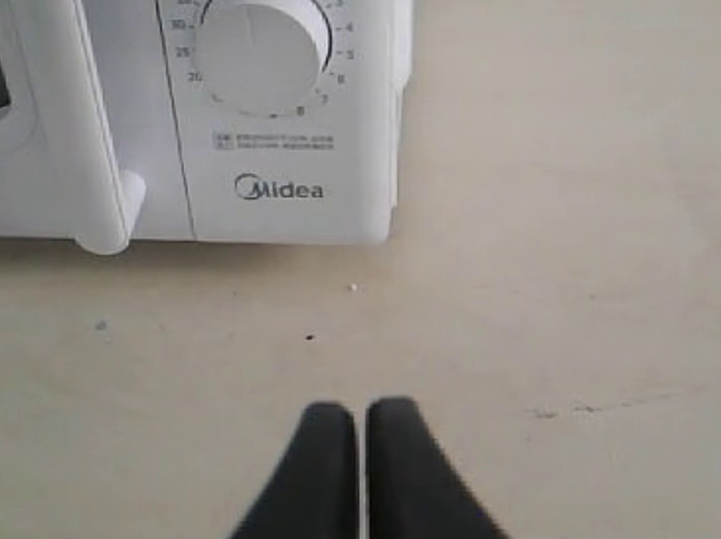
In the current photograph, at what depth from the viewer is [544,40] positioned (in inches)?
22.33

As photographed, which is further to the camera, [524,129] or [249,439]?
[524,129]

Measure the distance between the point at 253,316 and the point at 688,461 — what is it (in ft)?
0.549

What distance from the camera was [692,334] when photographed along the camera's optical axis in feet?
1.226

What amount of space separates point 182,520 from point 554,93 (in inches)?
12.28

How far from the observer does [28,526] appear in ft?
1.031

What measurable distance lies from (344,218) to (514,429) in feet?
0.339

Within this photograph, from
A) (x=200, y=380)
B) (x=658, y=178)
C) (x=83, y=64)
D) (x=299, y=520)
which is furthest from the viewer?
(x=658, y=178)

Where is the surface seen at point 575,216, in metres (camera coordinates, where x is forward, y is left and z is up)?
(0.433, -0.096, 0.024)

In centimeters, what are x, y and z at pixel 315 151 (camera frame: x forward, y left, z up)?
(36.0, 1.7, 4.4)

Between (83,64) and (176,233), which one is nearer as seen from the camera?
(83,64)

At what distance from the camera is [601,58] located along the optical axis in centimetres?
54.8

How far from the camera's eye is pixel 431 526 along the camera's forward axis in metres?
0.087

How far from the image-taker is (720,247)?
41.3 centimetres

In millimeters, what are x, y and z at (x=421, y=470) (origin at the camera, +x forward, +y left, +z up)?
(98, -6, -20)

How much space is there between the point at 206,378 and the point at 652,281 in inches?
7.18

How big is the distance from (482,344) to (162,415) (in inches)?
4.75

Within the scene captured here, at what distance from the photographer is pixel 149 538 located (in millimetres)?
309

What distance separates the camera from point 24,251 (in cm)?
42.2

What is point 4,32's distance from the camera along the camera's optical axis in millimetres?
333

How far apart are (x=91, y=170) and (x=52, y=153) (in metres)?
0.015

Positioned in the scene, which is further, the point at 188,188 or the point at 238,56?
the point at 188,188

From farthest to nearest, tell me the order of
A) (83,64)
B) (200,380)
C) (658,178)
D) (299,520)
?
(658,178), (200,380), (83,64), (299,520)
